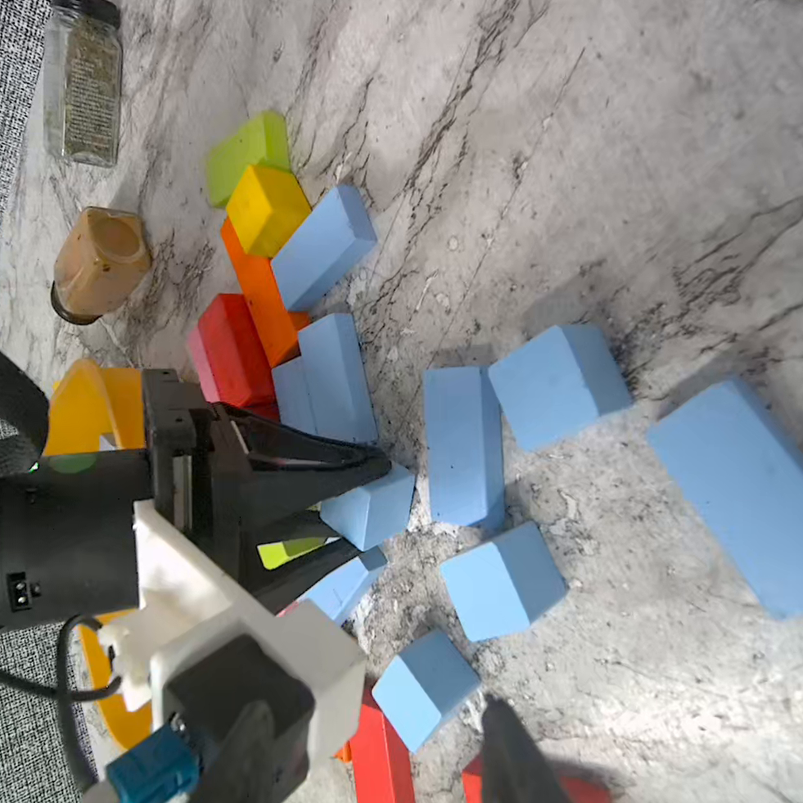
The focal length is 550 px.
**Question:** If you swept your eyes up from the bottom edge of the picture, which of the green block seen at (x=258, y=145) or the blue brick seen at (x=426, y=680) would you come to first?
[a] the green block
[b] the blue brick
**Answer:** b

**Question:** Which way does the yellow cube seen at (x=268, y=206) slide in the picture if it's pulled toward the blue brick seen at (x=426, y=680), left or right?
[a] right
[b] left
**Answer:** a

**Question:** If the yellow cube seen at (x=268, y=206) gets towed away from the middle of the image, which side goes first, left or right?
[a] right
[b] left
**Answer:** b

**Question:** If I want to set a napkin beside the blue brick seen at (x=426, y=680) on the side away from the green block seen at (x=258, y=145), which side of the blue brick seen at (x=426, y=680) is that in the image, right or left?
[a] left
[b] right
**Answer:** b

